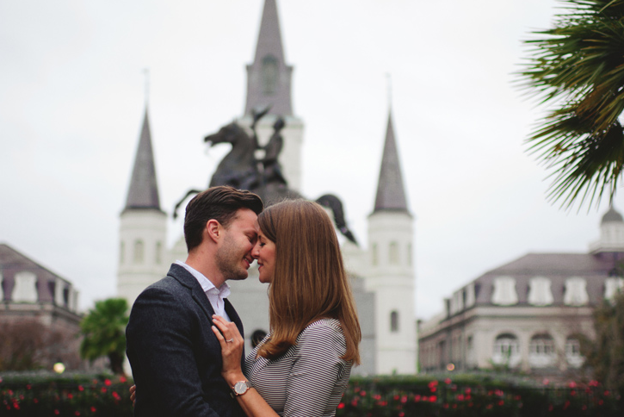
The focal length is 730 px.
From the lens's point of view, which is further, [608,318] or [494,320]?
[494,320]

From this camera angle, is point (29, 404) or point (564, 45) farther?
point (29, 404)

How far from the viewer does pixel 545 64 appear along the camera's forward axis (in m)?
7.55

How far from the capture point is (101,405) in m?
12.2

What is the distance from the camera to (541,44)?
753 centimetres

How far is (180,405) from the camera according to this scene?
2.51m

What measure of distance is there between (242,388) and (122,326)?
34484 mm

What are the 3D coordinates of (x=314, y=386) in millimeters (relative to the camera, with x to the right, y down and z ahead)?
(9, 651, 2663)

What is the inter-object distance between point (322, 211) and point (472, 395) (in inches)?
412

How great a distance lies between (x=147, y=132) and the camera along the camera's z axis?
2226 inches

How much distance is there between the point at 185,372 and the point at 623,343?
33.8m

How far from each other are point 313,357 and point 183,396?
0.49 meters

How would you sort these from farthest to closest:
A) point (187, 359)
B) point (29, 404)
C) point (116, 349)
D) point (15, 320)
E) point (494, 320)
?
point (494, 320) > point (15, 320) > point (116, 349) > point (29, 404) > point (187, 359)

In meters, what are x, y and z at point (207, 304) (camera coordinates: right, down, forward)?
(-0.41, 0.38, 2.87)

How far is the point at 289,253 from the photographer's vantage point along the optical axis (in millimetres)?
2802

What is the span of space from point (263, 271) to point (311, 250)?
0.25 metres

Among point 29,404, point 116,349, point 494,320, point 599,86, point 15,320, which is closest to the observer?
point 599,86

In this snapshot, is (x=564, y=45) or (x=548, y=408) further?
(x=548, y=408)

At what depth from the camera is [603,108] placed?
22.7ft

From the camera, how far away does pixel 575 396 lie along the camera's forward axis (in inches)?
549

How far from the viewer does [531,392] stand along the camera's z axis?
526 inches

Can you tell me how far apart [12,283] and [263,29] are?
28727 mm

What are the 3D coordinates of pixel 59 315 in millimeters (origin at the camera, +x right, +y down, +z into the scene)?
(-20930, 8892, 59356)
